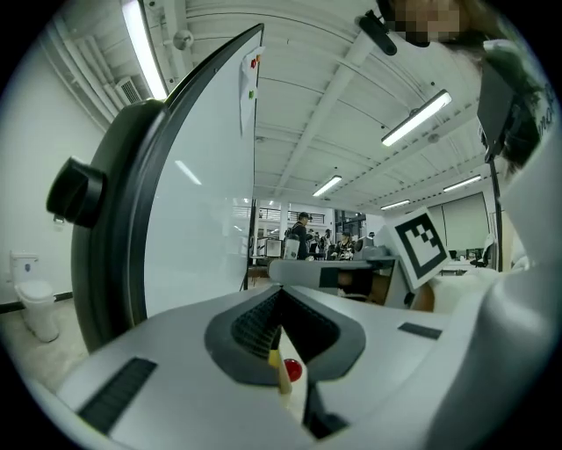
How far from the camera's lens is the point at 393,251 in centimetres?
10.5

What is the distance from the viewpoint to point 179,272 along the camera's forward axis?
113 millimetres

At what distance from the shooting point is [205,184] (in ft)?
0.537

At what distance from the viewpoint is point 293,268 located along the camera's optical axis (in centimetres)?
13.5

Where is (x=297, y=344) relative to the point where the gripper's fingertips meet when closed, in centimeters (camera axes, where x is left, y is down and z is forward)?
(-0.4, 3.9, -3.0)

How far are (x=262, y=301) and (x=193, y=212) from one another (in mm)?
129

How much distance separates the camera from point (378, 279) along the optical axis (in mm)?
110

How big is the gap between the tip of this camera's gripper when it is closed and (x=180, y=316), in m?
0.085

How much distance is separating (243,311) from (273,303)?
0.110 ft

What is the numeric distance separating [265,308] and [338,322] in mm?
48

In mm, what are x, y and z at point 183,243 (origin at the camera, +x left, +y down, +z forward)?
(104, 21, 123)

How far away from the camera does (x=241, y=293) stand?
0.281 feet

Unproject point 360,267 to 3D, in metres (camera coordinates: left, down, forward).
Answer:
(-0.076, 0.042, 0.113)

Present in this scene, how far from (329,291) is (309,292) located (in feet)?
0.133

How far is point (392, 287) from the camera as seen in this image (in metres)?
0.093

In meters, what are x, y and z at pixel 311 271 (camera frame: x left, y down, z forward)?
(-0.030, 0.048, 0.127)

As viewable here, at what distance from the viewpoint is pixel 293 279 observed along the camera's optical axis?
132mm

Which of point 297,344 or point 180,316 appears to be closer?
point 180,316

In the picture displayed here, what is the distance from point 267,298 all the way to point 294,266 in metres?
0.056

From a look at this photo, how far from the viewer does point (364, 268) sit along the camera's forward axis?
0.113 m
